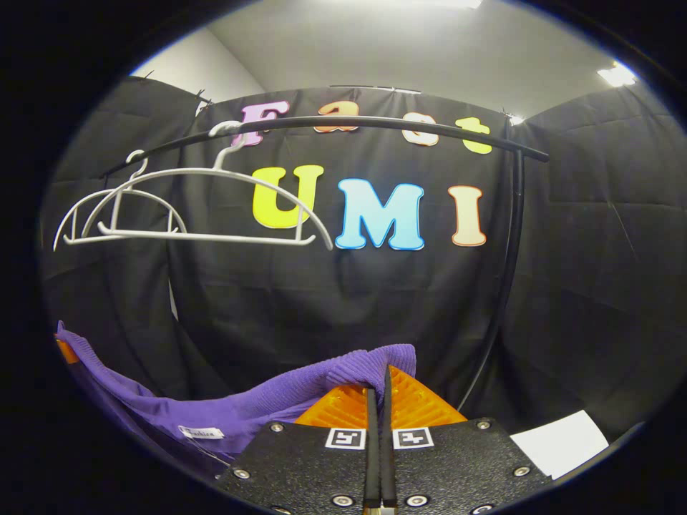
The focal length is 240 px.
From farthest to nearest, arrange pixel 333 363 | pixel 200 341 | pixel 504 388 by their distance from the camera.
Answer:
pixel 200 341
pixel 504 388
pixel 333 363

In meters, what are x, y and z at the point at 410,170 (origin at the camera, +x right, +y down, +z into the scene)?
(0.265, -0.412, 0.857)

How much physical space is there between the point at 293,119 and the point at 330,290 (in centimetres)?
68.9

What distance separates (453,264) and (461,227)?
175 millimetres

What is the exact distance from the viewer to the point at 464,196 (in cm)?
81.3

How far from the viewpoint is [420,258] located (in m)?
0.845

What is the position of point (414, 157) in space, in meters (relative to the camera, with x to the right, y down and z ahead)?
(0.286, -0.486, 0.856)

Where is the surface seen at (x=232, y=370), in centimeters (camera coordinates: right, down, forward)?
(-57.3, 60.8, 90.2)

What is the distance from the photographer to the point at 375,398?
0.317ft

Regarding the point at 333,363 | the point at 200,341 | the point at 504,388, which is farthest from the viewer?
the point at 200,341

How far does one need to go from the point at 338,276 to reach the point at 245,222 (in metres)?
0.468

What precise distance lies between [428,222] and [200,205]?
1017 mm

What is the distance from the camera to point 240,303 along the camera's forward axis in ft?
2.790

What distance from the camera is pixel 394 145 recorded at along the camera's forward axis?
866mm

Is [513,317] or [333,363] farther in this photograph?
[513,317]

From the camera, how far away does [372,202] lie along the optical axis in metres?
0.861

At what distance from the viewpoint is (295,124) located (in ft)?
0.784

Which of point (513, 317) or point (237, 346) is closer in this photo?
point (513, 317)

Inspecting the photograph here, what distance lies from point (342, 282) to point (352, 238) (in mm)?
190

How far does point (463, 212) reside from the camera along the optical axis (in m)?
0.817

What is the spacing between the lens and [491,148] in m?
0.817

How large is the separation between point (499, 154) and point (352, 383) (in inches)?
47.11

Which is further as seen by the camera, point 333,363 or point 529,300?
point 529,300
